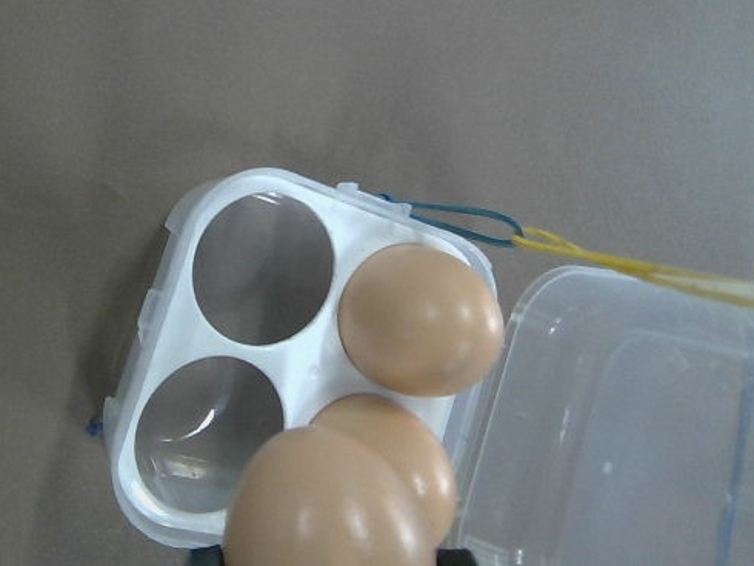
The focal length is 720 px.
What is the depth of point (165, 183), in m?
0.219
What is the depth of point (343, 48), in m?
0.240
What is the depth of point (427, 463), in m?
0.188
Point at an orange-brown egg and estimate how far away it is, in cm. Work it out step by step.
Position in the image: (319, 502)
Edge pixels: (234, 496), (413, 496)
Size in pixels = 413 - 234 = 179 px
True size ~ 3.9 cm
Distance = focal length * true size / size in pixels = 720 * 3.9 / 179 = 15.7 cm
